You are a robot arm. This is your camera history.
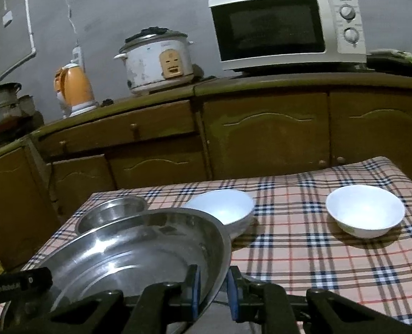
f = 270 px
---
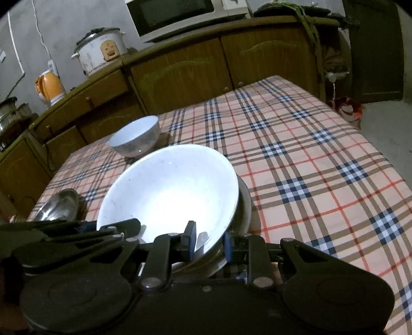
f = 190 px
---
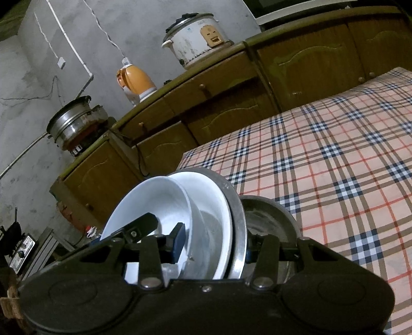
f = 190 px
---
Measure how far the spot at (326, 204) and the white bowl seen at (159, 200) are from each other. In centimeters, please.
22.0 centimeters

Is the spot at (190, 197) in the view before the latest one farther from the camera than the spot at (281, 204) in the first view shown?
nope

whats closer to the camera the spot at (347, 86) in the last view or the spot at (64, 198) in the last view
the spot at (347, 86) in the last view

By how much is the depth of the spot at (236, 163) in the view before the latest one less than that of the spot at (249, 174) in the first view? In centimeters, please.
50.2 centimeters

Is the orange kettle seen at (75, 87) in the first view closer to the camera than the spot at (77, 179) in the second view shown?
nope

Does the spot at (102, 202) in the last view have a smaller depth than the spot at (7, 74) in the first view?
yep

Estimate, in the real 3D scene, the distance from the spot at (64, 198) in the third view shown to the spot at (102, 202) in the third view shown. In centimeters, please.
42.1 centimeters

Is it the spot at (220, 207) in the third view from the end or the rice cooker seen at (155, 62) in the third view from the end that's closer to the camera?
the spot at (220, 207) in the third view from the end

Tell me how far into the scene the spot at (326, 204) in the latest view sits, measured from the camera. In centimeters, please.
23.8 centimeters

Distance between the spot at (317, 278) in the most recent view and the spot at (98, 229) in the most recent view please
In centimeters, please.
129.6 centimeters

